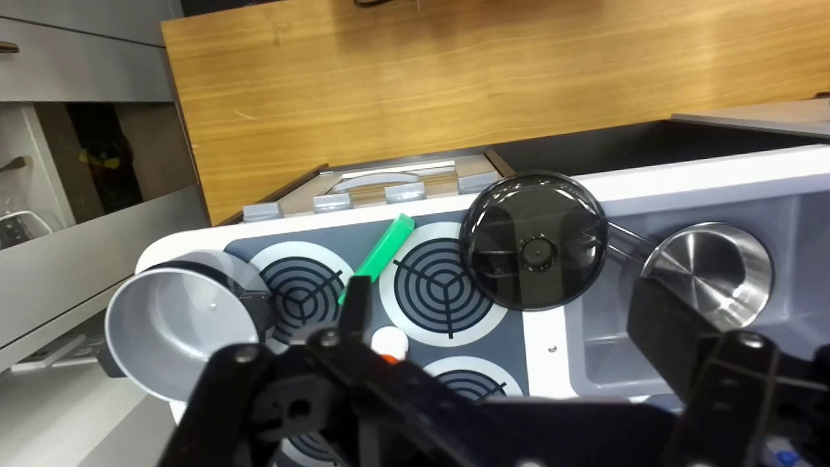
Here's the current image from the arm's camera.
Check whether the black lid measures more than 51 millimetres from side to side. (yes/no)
yes
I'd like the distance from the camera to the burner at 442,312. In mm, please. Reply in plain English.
The scene depth at the burner at 442,312 is 430 millimetres.
